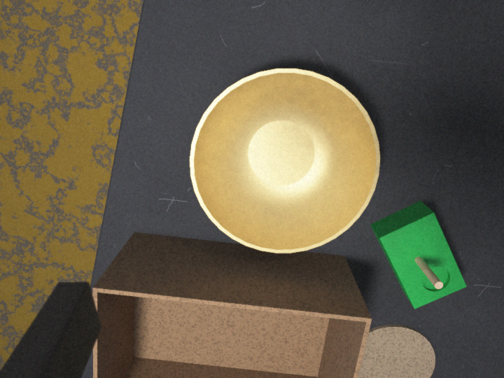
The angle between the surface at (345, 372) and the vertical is 0°.
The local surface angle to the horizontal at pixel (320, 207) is 51°.
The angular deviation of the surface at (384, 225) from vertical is 0°.
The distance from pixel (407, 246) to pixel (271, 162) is 142 millimetres.
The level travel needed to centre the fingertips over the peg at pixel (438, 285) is 173 millimetres.
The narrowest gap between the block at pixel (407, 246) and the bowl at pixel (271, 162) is 41 millimetres.
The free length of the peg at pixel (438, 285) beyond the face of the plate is 44 millimetres.
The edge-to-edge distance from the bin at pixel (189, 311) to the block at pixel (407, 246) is 36 millimetres.
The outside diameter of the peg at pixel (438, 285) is 7 millimetres.
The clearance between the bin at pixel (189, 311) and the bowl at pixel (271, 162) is 20 millimetres.
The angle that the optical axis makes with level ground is 73°.
